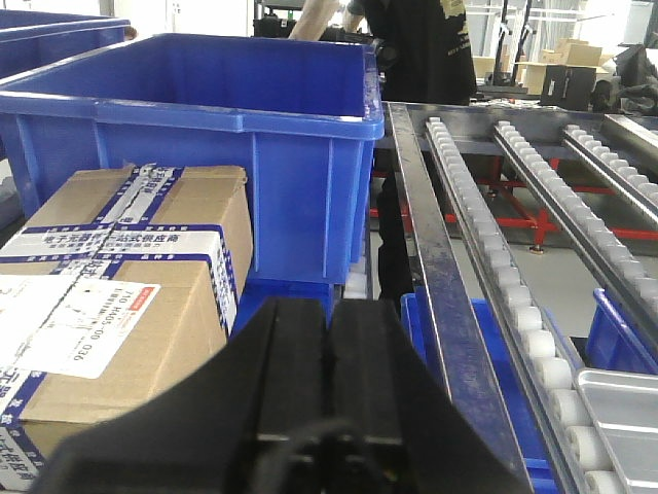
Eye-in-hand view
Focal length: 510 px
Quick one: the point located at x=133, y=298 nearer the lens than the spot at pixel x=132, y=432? No.
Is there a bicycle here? No, there isn't.
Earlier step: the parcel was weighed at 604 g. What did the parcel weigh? The parcel weighed 604 g.
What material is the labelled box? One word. Cardboard
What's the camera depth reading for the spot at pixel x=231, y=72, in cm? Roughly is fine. 85 cm.
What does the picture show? A dark gripper reaches into a work area with a cardboard box, blue plastic bins and rows of white rollers, with a person in dark clothes behind.
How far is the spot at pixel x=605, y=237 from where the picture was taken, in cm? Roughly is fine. 63 cm.
